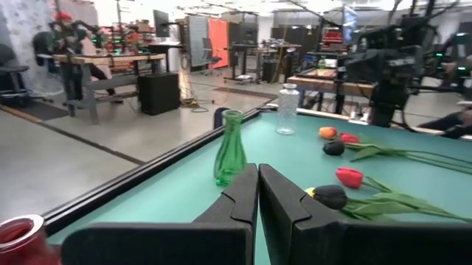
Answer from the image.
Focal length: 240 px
[request] Were the red vase exchanged with an item placed at the very middle of the picture, in which direction, left or right, would the item be carried?
[reply] Left
[request] Someone says the red vase is farther from the camera than the red flower located at <349, 176>. Are they right?
[reply] No
[request] Always grabbing the leftmost remaining item in view, which of the red vase or the red flower located at <349, 176> gets picked second?
[reply] The red flower
[request] A helper must lay a rope straight from the camera to one object. Which requires the longest rope, the red vase or the red flower located at <349, 176>?
[reply] The red flower
